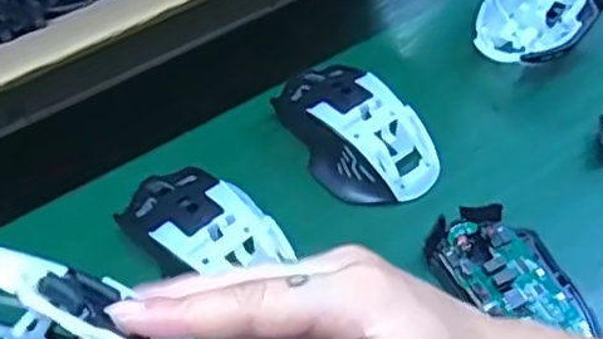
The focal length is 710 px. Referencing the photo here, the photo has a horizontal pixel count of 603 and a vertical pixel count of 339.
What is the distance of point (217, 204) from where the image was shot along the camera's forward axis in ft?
1.28

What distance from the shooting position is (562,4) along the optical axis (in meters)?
0.52

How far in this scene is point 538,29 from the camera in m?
0.51

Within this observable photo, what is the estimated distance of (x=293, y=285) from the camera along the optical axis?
0.24 meters

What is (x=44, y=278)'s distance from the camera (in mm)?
225

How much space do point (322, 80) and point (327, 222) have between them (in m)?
0.09

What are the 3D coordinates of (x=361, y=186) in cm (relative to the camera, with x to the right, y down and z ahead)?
(3.6, 1.1, 42.7)

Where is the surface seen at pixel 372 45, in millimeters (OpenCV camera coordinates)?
(54, -92, 544)

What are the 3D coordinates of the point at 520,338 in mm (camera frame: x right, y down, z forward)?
(84, 65, 264)

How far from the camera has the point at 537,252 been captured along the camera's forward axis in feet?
1.31

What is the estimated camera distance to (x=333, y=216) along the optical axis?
43.0 centimetres

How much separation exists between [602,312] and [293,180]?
196mm

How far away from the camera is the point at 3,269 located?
0.22 m

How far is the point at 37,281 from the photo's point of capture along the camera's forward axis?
22.3 centimetres

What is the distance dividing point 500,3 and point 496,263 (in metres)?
0.21

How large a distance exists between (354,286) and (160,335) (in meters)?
0.07

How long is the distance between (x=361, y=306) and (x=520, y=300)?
171 mm
